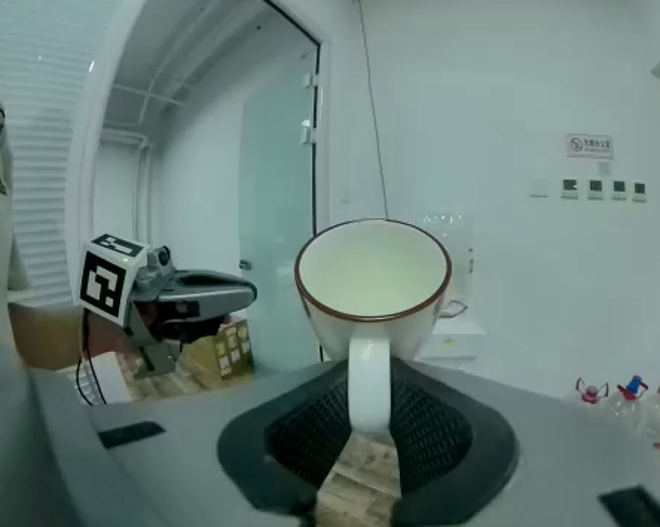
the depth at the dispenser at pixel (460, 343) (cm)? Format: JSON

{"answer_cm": 77.5}

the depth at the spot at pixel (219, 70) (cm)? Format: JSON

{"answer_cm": 194.0}

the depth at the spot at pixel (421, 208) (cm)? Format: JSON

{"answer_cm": 106.1}

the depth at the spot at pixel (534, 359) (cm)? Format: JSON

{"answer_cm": 81.7}

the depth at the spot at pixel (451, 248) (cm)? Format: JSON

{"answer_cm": 76.7}

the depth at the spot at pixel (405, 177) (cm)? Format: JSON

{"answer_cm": 108.2}

